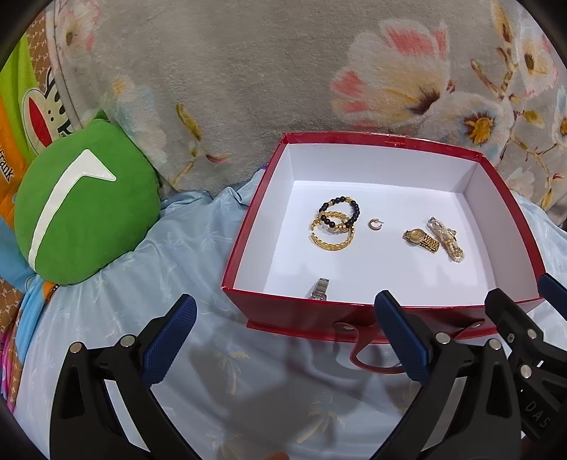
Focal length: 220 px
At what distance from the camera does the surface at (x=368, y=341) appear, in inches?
5.9 inches

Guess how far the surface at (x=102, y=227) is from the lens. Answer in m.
0.274 meters

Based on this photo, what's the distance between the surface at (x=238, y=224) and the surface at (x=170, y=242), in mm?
111 millimeters

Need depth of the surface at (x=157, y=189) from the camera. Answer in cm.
36.1 centimeters

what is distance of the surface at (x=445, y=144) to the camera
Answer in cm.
23.5 centimeters

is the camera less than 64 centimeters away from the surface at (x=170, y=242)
yep

